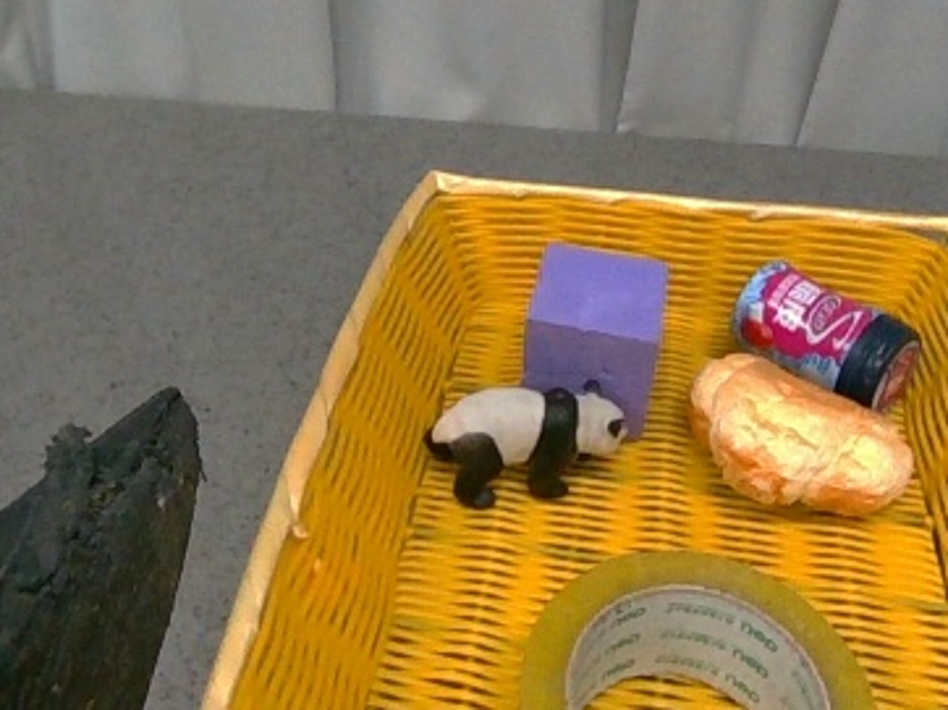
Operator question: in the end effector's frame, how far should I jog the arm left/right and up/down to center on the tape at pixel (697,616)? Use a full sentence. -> The sideways and vertical offset from the gripper's axis to the tape at pixel (697,616) is 5.0 cm right and 22.9 cm down.
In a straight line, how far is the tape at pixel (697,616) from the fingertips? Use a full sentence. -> The gap from the gripper tips to the tape at pixel (697,616) is around 28.8 cm.
